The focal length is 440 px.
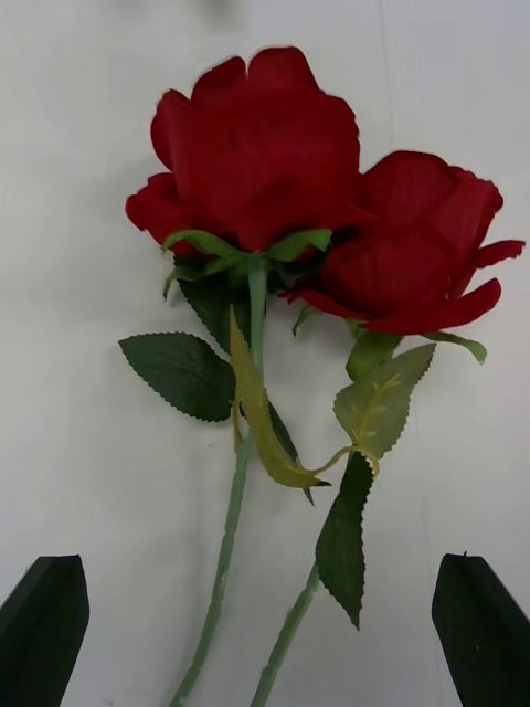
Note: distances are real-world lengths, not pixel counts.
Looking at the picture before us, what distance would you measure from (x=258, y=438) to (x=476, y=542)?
0.169 m

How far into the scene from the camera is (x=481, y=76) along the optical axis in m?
0.237

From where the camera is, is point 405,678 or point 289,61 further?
point 405,678

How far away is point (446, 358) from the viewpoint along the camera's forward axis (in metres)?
0.233

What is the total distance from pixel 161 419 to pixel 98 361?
38 mm

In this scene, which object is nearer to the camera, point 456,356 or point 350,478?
point 350,478

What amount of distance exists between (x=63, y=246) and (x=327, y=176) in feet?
0.387

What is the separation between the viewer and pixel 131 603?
0.195 metres

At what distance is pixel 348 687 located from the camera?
220 millimetres

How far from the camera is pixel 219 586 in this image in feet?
0.655

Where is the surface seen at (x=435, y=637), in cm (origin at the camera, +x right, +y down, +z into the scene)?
(9.3, 15.4, 23.2)

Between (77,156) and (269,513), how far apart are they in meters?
0.186

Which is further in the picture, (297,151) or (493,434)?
(493,434)

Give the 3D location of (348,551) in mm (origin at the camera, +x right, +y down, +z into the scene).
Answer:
(25, 58, 126)

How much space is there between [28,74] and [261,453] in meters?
0.187

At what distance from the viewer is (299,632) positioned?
214 mm

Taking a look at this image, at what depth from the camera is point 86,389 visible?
190mm

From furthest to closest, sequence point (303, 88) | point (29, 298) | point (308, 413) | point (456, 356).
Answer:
point (456, 356), point (308, 413), point (29, 298), point (303, 88)

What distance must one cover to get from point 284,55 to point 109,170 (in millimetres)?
92

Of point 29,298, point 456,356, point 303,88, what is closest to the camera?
point 303,88

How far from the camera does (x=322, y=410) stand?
0.216 meters

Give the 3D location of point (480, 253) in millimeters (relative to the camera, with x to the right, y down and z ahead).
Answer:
(83, -38, 165)

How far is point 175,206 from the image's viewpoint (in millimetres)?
150
